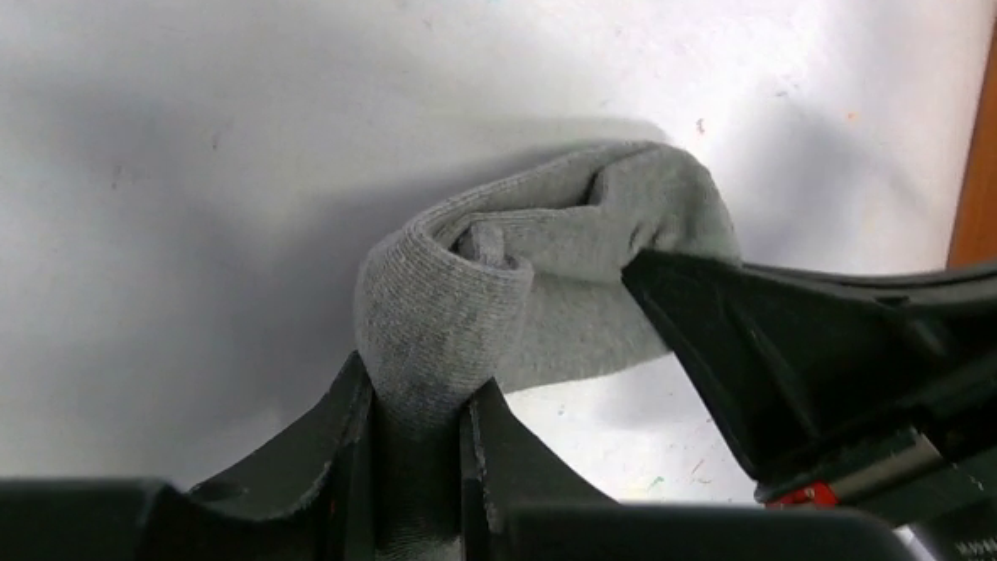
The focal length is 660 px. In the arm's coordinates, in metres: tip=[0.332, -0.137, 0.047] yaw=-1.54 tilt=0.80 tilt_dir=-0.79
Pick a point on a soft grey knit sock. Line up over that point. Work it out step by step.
Soft grey knit sock: at (499, 286)
Where the gripper would land: (349, 316)
Gap right in the image ≈ 0.002 m
Gap up in the image ≈ 0.027 m
Image right, in the arm's axes = (cos(yaw), sin(yaw)) = (cos(-1.54), sin(-1.54)) = (0.031, -1.000)
Image up, in the arm's axes = (-sin(yaw), cos(yaw)) = (1.000, 0.031)
Move = gap right * image right + gap up * image up = 0.002 * (0.031, -1.000) + 0.027 * (1.000, 0.031) = (0.027, -0.001) m
Goal = tip + move = (0.332, -0.137) + (0.027, -0.001) = (0.359, -0.138) m
Length of the move = sqrt(0.027^2 + (-0.001)^2) = 0.027 m
Lined up to begin with (within 0.02 m)? 0.027 >= 0.02, so no
